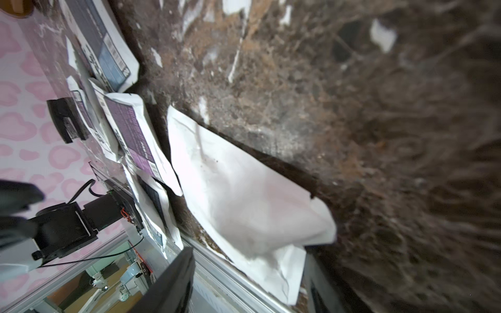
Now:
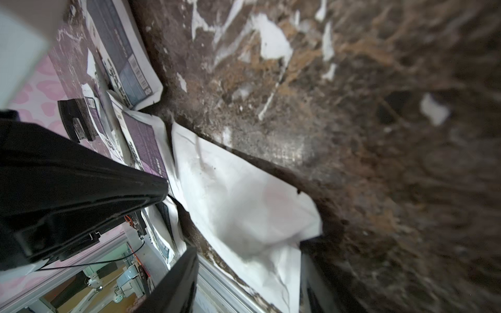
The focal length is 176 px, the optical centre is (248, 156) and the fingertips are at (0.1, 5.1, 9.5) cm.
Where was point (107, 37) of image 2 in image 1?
[82, 19]
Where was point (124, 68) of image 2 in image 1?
[102, 51]
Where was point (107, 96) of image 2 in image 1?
[89, 84]
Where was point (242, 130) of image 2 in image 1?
[215, 97]
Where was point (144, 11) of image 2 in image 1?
out of view
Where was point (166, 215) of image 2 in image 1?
[157, 202]
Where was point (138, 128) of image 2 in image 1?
[120, 112]
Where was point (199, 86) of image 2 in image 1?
[172, 58]
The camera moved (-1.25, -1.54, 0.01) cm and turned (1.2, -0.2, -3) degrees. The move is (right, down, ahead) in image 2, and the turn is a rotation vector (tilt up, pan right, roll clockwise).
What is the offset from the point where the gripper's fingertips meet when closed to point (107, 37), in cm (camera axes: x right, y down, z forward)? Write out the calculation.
Same point in image 1: (82, 19)
Lens distortion: small
Without the rotation = (82, 19) rotated by (-1.2, 0.2, 3) degrees = (93, 17)
Parallax in y = 17 − 37 = -20 px
Pixels from centre = 17 − 156 = -139 px
Depth = (focal length × move down − pixels from centre × move ahead) ÷ parallax = (176 × (-1.54) − (-139) × 0.01) ÷ (-20) = (-271.04 − (-1.39)) ÷ (-20) = -269.65 ÷ (-20) = 13.5 cm
Right of the camera ≈ -10.9 cm
Down from the camera ≈ -8.6 cm
From the fingertips = (right, down, depth) − fingertips = (-10.9, -8.6, 13.5) − (0.1, 5.1, 9.5) = (-11.0, -13.7, 4.0) cm
Would the fingertips close on that exact spot? no
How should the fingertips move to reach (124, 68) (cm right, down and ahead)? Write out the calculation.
Same point in image 1: (102, 51)
Lens distortion: small
Without the rotation = (102, 51) rotated by (-1.2, 0.2, 3) degrees = (110, 49)
Parallax in y = 49 − 68 = -19 px
Pixels from centre = 49 − 156 = -107 px
Depth = (focal length × move down − pixels from centre × move ahead) ÷ parallax = (176 × (-1.54) − (-107) × 0.01) ÷ (-19) = (-271.04 − (-1.07)) ÷ (-19) = -269.97 ÷ (-19) = 14.2 cm
Right of the camera ≈ -10.0 cm
Down from the camera ≈ -6.7 cm
From the fingertips = (right, down, depth) − fingertips = (-10.0, -6.7, 14.2) − (0.1, 5.1, 9.5) = (-10.1, -11.8, 4.7) cm
Would the fingertips close on that exact spot? no
